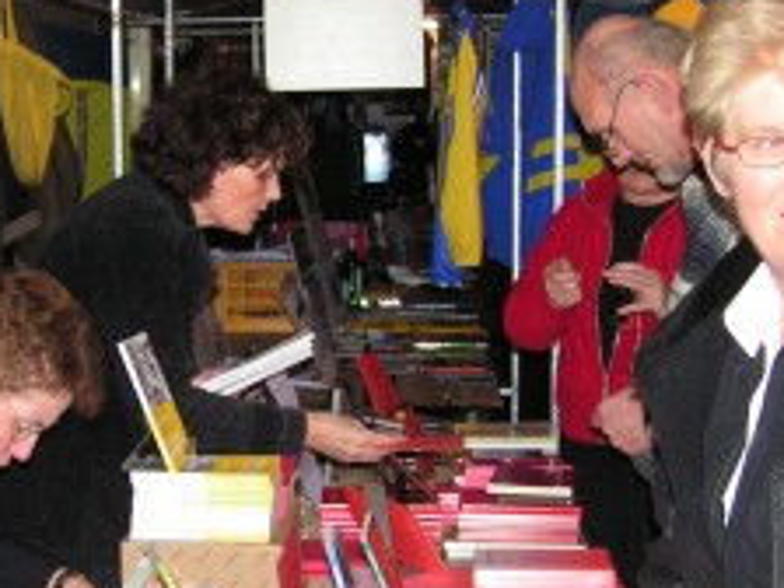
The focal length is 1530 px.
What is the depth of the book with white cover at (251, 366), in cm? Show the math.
Edges: (200, 388), (315, 336)
True size ~ 25.5 cm
Size in pixels = sqrt((315 - 200)**2 + (388 - 336)**2) = 126 px
Depth = focal length * true size / size in pixels = 1530 * 25.5 / 126 = 309.6 cm
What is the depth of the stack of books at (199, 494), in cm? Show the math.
Edges: (132, 501), (287, 501)
True size ~ 25.1 cm
Size in pixels = 287 - 132 = 155 px
Depth = focal length * true size / size in pixels = 1530 * 25.1 / 155 = 247.8 cm
